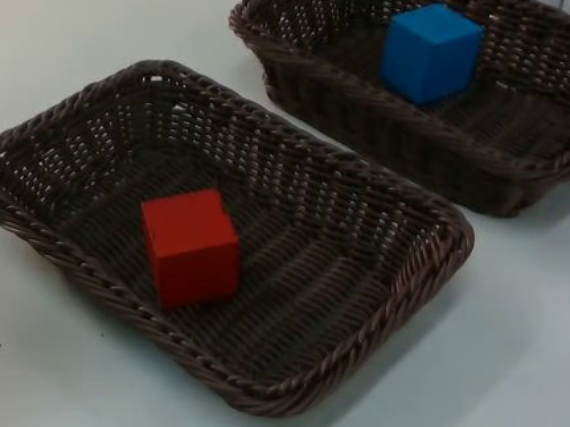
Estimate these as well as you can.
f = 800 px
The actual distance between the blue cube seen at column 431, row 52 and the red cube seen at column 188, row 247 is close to 27 centimeters.
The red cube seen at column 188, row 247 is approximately 5 centimeters in width.
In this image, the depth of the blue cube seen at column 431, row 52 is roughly 60 centimeters.
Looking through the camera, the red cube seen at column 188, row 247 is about 47 centimeters away.
